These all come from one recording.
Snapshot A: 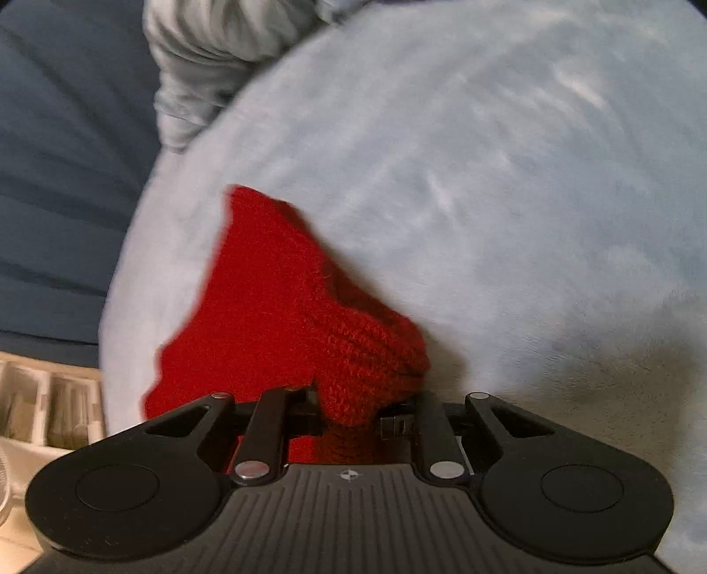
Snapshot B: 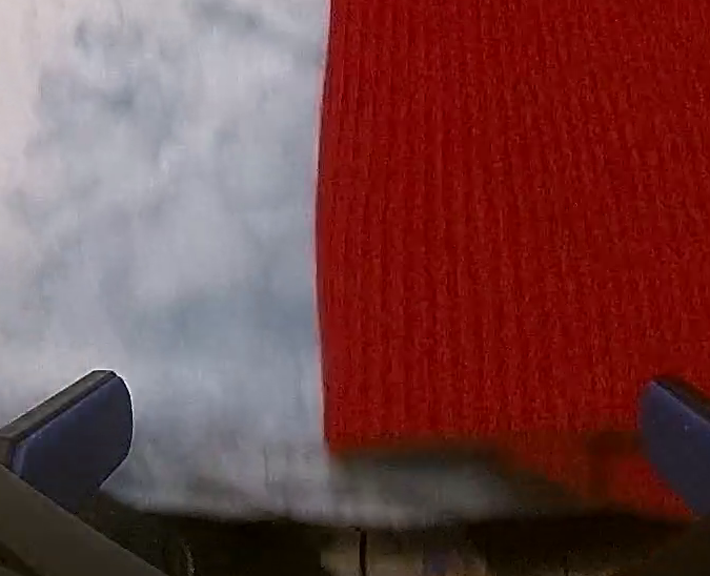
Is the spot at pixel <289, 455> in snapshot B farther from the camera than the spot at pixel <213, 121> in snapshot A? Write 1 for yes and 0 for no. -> 0
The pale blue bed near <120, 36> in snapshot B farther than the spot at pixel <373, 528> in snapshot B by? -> 7.2 cm
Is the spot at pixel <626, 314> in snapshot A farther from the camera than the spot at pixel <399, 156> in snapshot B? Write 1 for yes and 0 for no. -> 0
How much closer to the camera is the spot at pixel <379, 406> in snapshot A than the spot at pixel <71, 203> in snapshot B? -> 15.2 cm
